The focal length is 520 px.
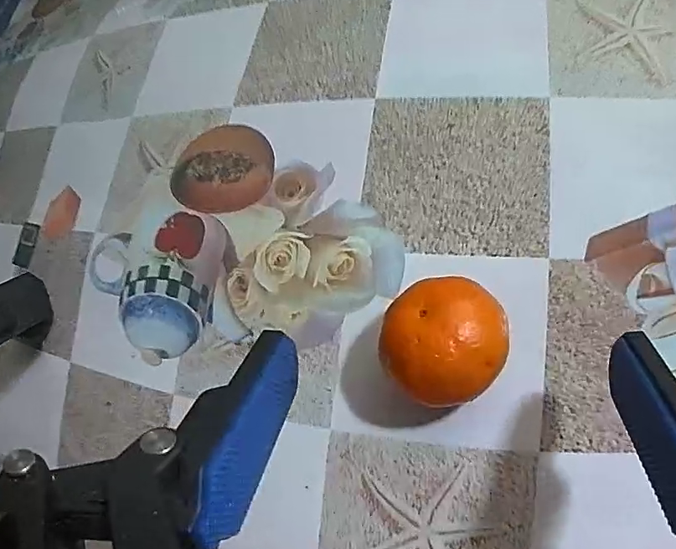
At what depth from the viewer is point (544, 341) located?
0.483ft

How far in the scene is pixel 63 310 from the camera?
0.740 ft

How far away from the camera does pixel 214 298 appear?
7.64 inches

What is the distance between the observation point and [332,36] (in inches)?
8.15

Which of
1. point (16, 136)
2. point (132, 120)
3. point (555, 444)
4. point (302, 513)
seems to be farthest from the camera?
point (16, 136)

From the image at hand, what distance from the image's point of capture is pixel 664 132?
14.6cm

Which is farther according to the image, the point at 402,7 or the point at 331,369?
the point at 402,7

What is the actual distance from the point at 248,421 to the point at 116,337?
142 millimetres

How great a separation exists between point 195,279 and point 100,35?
0.636 ft

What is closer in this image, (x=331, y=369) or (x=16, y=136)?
(x=331, y=369)

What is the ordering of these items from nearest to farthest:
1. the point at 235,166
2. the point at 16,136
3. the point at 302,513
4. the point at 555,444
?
1. the point at 555,444
2. the point at 302,513
3. the point at 235,166
4. the point at 16,136

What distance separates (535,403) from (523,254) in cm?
4.8

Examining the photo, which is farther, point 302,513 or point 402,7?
point 402,7

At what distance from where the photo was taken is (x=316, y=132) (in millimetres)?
197

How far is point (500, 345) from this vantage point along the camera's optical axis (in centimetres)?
13.0

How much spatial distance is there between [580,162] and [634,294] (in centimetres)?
4.9

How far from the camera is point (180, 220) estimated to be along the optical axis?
0.21 meters

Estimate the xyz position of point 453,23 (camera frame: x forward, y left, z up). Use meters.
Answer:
(0.187, -0.044, 0.102)

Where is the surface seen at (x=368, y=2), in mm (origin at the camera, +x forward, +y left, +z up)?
(206, -9, 120)

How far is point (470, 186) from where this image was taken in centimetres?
16.8

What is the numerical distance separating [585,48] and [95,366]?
0.24 m

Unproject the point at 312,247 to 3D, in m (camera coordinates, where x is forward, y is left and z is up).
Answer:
(0.184, 0.009, 0.010)

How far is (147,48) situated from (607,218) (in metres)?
0.25
